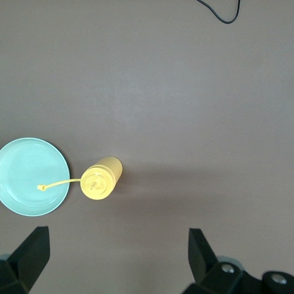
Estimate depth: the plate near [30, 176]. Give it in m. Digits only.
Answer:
0.590
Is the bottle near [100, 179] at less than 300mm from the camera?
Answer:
No
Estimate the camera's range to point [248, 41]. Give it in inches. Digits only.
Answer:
22.7
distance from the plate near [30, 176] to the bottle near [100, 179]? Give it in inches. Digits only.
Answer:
10.6
